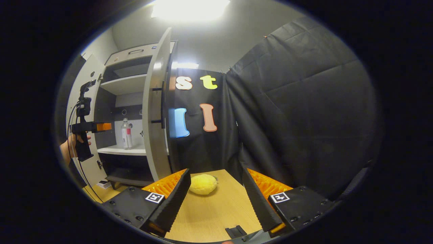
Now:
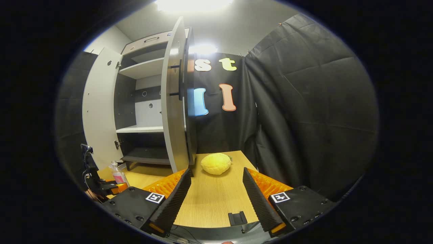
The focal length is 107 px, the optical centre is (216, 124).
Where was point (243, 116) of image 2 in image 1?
[224, 136]
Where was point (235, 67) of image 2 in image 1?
[216, 86]
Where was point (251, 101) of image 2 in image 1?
[232, 121]
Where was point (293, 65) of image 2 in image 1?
[274, 83]
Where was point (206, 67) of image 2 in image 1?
[187, 85]
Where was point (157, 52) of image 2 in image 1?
[140, 66]
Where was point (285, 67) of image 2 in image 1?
[266, 85]
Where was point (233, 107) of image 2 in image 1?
[214, 128]
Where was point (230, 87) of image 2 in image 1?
[211, 107]
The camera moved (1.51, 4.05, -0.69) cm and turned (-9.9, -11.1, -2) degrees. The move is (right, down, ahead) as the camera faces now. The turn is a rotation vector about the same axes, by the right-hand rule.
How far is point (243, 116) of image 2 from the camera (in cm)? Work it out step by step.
Same point in image 1: (224, 136)
Lens distortion: small
Corrected for the turn = (224, 136) rotated by (9.9, 11.1, 2) degrees = (245, 118)
Parallax in x = 245 - 243 = 2 px, too small to triangulate
Estimated depth ≈ 108.2 cm
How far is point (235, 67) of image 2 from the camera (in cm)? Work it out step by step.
Same point in image 1: (216, 86)
Lens distortion: too large to triangulate
Estimated depth ≈ 114.1 cm
